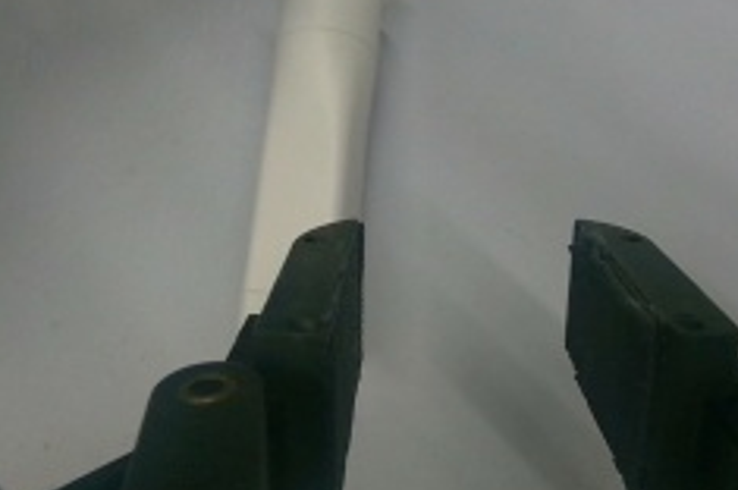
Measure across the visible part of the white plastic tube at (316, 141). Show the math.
True size ≈ 2.1 cm
Endpoints: (264, 135), (363, 148)
Size in the image = √((363 - 264)² + (148 - 135)²) = 100 px
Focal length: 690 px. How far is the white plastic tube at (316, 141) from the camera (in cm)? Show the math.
Distance from the camera = focal length · true size / size in the image = 690 · 2.1 / 100 = 14.5 cm
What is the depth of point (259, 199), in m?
0.140
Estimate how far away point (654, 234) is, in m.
0.142
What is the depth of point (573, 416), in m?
0.134
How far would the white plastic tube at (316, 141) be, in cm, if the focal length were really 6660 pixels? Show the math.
Distance from the camera = focal length · true size / size in the image = 6660 · 2.1 / 100 = 139.9 cm
